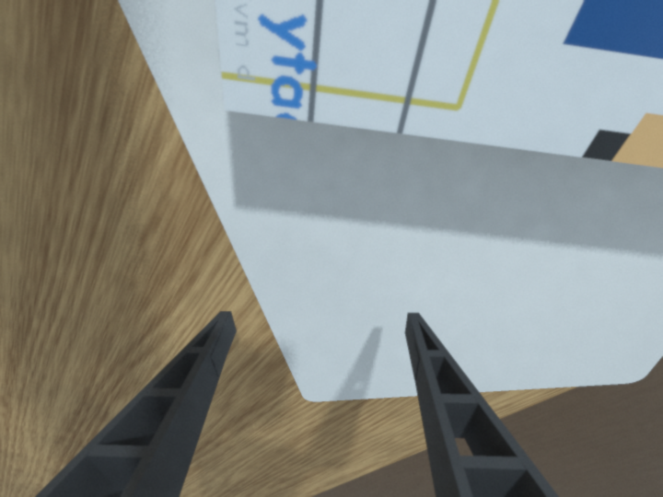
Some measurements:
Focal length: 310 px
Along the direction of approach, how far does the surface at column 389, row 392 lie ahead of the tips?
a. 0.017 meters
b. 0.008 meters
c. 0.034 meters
c
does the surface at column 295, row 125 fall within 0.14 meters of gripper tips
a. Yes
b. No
a
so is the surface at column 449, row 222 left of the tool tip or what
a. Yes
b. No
b
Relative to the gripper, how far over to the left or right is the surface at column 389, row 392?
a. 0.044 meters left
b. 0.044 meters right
b
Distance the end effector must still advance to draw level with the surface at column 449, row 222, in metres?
0.021 meters
